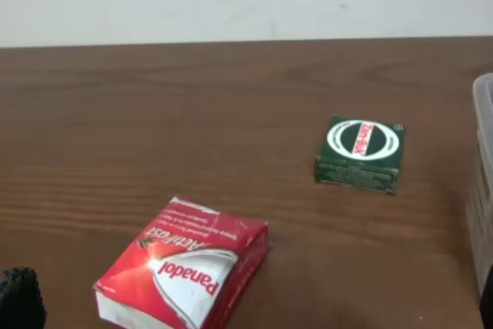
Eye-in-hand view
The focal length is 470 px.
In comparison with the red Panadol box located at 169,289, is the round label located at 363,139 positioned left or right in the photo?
Right

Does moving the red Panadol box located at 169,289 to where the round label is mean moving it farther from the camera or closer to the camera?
Farther

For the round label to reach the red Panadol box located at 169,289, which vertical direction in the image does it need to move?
Down

